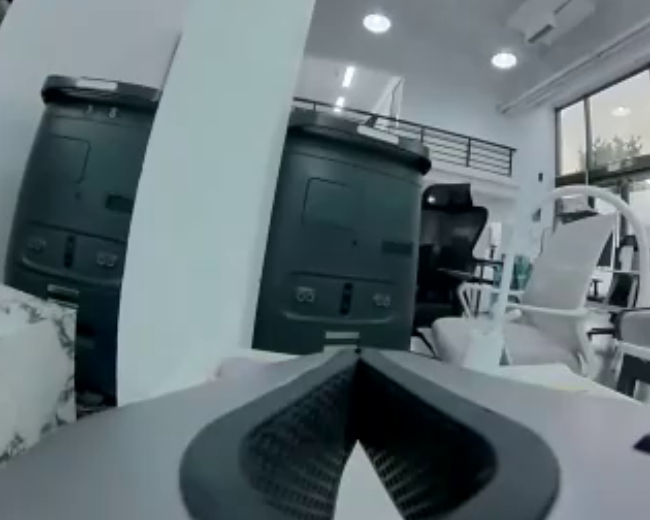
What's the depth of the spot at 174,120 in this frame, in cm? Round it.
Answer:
roughly 47 cm
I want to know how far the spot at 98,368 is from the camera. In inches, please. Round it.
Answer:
roughly 32 in
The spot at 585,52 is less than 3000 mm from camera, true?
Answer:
no
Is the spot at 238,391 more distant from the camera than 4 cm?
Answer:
yes
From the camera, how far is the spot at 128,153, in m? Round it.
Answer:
roughly 0.77 m
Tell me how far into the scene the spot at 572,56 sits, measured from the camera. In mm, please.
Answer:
roughly 4239 mm
